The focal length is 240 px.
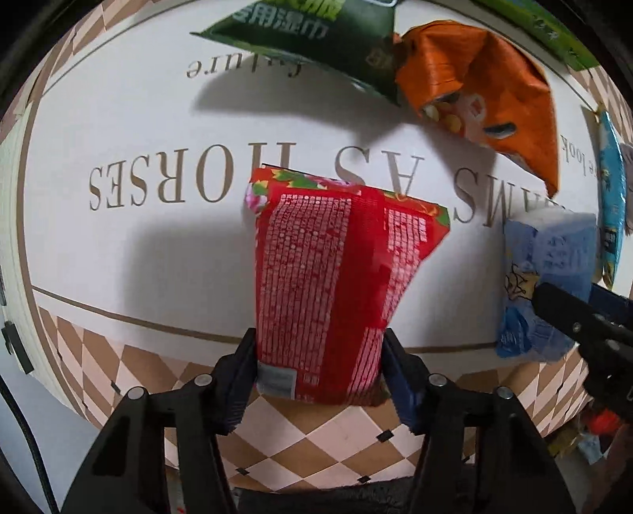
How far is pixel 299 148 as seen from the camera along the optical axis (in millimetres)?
106

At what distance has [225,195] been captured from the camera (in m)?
0.112

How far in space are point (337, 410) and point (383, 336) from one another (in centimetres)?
10.1

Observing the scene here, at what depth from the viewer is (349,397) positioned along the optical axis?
88 millimetres

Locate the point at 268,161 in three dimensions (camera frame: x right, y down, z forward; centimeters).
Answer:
(-2.4, -5.1, 10.7)

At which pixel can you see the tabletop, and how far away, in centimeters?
[119,253], 11.9 centimeters

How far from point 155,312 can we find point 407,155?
0.573 feet

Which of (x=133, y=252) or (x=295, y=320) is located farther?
(x=133, y=252)

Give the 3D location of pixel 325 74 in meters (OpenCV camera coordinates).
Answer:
(0.004, -0.097, 0.093)

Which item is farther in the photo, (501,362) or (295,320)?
(501,362)

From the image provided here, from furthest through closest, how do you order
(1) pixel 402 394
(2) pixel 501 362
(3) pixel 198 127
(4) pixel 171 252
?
(2) pixel 501 362, (4) pixel 171 252, (3) pixel 198 127, (1) pixel 402 394

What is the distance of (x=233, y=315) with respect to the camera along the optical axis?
0.427ft

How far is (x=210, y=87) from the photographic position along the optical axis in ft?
0.305

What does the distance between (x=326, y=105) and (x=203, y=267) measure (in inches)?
4.17

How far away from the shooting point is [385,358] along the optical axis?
8.7cm

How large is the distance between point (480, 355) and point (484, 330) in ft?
0.075

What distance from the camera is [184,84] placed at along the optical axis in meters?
0.091

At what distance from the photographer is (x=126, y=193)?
0.108 m
